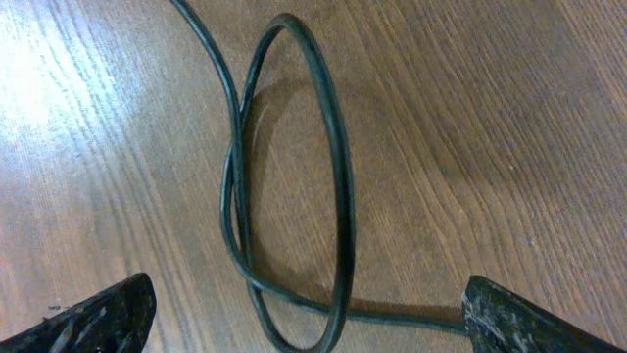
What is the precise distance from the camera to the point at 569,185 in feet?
0.52

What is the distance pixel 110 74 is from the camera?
0.618ft

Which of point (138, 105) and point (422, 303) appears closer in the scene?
point (422, 303)

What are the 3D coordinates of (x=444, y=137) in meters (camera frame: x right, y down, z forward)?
(0.071, -0.020, 0.168)

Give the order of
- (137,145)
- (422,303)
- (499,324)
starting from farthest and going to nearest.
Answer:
(137,145) > (422,303) > (499,324)

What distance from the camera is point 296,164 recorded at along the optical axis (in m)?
0.17

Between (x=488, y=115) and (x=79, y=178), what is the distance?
0.23m

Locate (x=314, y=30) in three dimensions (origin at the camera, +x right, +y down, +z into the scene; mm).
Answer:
(2, -83, 181)

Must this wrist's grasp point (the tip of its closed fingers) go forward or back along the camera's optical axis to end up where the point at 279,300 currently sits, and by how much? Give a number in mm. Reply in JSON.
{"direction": "forward", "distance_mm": 70}

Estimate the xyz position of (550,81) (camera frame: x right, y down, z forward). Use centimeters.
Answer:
(12.6, -5.0, 16.6)

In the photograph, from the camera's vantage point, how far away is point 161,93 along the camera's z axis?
0.604 feet

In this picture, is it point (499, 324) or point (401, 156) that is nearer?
point (499, 324)

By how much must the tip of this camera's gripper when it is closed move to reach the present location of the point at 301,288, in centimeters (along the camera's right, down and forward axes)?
(-0.5, 2.4, 7.0)

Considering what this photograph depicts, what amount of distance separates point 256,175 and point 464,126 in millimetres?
114

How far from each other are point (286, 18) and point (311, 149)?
7.3cm

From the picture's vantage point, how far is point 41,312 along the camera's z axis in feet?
0.57

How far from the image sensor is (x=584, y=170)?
160mm

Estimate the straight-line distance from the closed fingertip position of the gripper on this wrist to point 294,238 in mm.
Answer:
74

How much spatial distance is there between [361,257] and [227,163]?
0.09 m

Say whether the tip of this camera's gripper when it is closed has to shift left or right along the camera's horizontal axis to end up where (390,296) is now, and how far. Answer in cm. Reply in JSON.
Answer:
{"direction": "right", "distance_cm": 4.1}

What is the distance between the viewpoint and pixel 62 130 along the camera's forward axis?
187 millimetres

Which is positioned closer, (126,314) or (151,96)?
(126,314)

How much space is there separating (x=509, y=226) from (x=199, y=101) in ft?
0.59

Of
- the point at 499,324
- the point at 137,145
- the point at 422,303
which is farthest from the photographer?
the point at 137,145

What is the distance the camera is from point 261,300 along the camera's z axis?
165 mm

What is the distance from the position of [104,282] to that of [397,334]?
0.16 m

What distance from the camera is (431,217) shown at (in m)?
0.16
